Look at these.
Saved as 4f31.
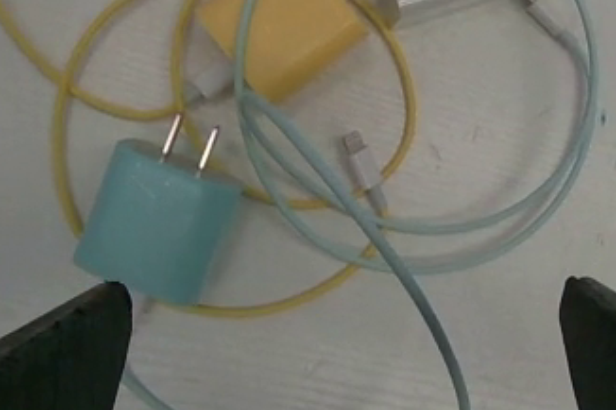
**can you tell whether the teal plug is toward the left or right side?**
left

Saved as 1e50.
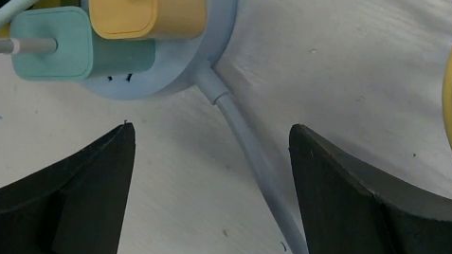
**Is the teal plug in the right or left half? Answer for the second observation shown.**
left

